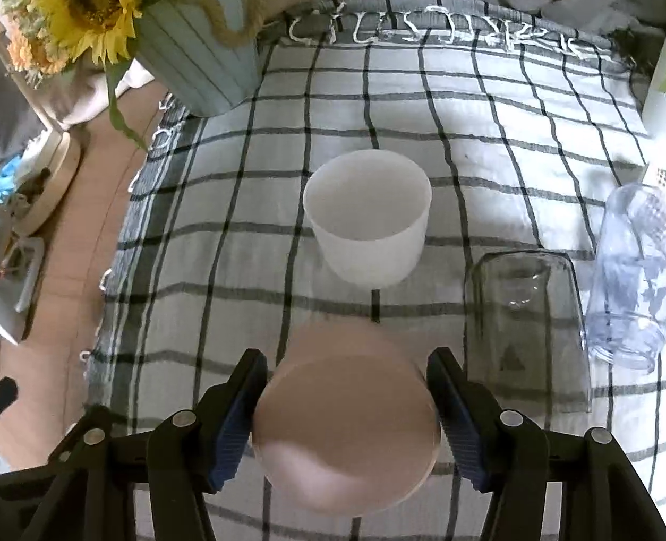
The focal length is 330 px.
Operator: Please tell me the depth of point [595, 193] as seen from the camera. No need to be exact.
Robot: approx. 209 mm
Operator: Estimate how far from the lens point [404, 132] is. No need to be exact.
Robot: approx. 258 mm
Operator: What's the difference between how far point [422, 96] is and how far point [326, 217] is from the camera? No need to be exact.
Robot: approx. 107 mm
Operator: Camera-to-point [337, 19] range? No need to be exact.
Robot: approx. 309 mm
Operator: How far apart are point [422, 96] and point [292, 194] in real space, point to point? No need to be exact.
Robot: approx. 158 mm
